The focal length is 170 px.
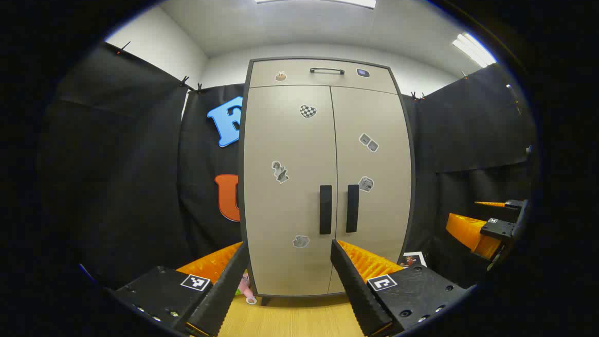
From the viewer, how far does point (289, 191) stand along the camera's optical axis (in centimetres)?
41.8

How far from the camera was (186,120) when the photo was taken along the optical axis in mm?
802

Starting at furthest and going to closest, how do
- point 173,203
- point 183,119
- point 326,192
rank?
point 183,119, point 173,203, point 326,192

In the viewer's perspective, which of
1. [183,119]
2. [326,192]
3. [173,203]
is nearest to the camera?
[326,192]

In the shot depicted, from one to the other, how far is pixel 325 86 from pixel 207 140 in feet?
2.48

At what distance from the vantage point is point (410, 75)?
1.10m

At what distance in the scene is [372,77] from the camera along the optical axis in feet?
1.49

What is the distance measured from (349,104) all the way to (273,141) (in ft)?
0.85

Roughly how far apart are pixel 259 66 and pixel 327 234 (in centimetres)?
62.2

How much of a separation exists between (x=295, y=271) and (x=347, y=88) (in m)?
0.67

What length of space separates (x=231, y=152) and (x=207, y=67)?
1.24m

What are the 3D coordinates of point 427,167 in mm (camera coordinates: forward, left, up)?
(795, -800, 12)

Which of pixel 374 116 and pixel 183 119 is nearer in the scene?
pixel 374 116

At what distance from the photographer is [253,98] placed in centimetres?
42.8

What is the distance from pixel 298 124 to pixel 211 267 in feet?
1.35

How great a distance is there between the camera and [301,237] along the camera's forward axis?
41.4 centimetres

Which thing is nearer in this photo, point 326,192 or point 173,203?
point 326,192

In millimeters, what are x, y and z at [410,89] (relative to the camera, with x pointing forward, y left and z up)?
(1080, -1025, 835)

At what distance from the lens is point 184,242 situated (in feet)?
2.20

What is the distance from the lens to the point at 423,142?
0.80 metres

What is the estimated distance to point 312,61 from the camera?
44.8 centimetres

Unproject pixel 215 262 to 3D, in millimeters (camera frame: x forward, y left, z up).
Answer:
(91, 63, -80)
